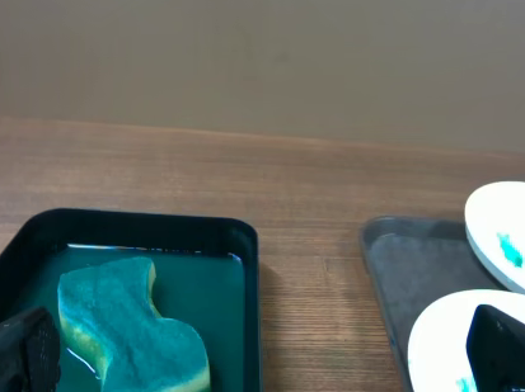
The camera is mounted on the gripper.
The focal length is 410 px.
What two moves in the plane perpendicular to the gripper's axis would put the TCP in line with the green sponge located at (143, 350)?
72 mm left, 126 mm down
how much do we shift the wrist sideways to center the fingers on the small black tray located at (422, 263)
148 mm right
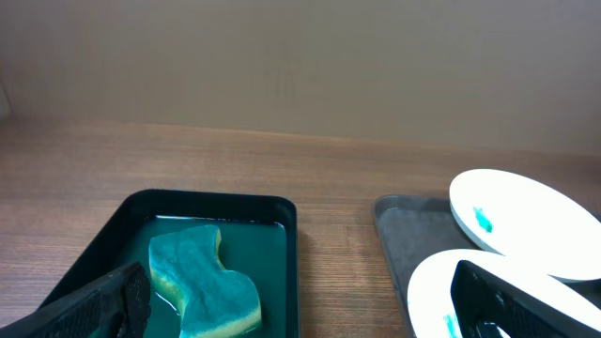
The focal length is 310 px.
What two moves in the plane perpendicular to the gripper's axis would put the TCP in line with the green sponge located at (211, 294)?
72 mm left, 126 mm down
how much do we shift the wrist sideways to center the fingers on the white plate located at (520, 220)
299 mm right
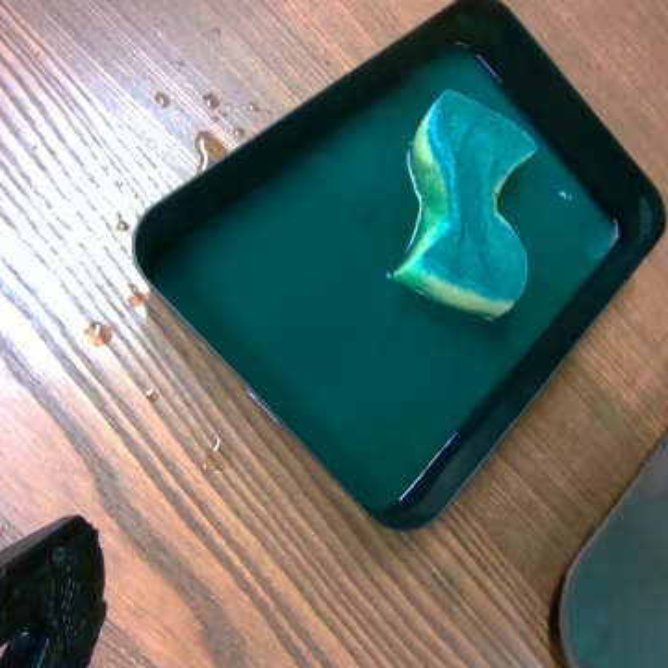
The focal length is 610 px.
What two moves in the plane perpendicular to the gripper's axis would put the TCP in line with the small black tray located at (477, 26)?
45 mm right, 81 mm up
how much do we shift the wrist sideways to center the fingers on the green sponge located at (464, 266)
32 mm right
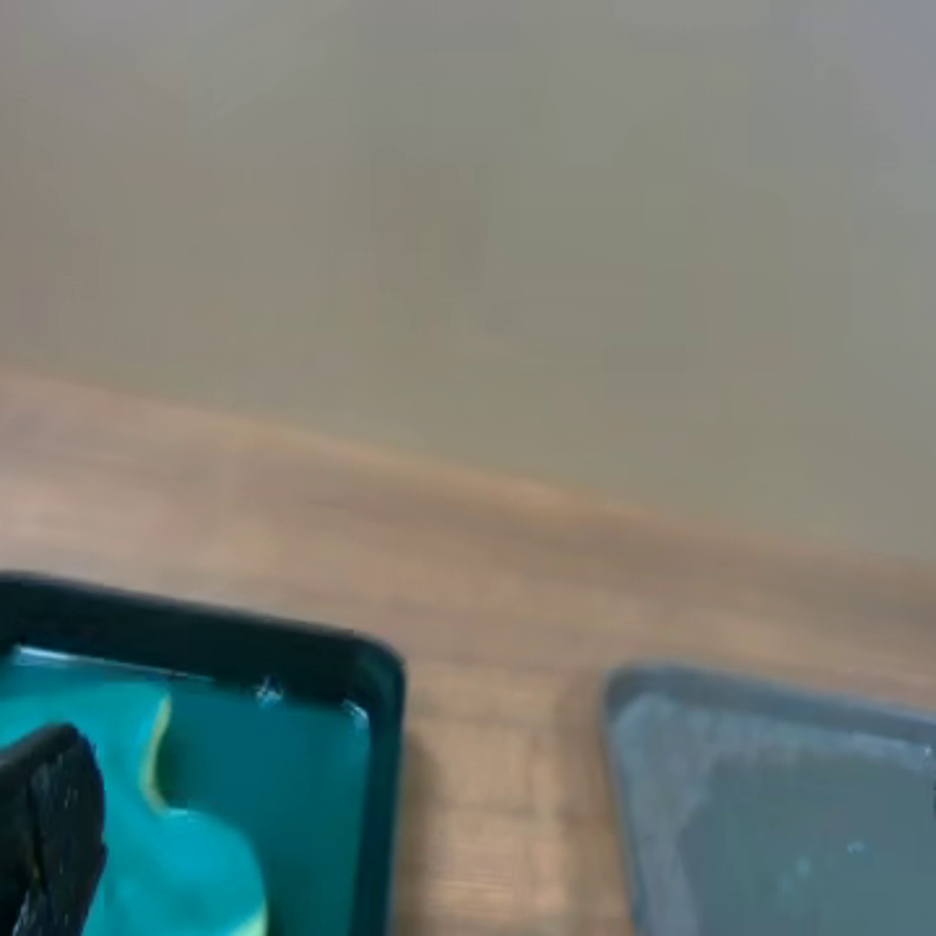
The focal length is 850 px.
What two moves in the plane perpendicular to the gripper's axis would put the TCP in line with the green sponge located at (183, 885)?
102 mm left, 152 mm down
